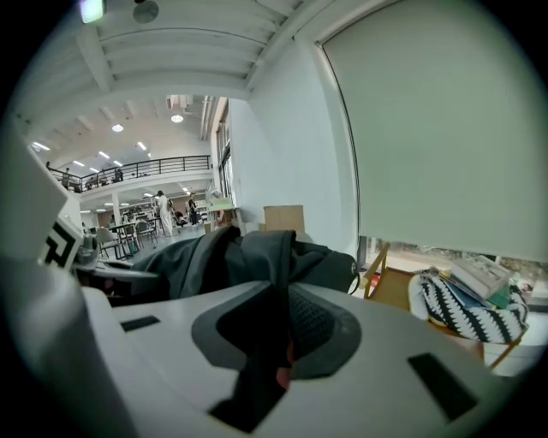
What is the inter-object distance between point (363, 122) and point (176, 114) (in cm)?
679.6

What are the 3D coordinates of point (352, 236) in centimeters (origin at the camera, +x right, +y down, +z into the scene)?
(53.4, 12.9, 83.8)

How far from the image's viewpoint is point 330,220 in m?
0.82

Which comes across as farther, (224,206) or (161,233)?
(161,233)

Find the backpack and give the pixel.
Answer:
(256, 256)

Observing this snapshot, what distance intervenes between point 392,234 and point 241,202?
2.41 meters

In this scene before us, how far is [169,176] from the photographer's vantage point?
16.238ft

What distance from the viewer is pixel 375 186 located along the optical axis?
2.317 feet

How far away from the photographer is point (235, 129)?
223.3 centimetres

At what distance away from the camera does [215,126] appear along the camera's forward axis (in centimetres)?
457.6

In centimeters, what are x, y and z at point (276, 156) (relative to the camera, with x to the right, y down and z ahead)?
(-0.2, -62.4, 123.4)

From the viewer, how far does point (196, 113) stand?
13.101 ft

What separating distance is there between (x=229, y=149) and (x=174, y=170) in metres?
3.72

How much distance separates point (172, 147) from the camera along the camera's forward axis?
4397 mm

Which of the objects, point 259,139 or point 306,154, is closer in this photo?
point 306,154

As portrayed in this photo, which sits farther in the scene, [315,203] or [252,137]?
[252,137]

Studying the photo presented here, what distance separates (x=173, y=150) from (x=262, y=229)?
19.980ft

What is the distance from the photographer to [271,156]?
1.31 metres
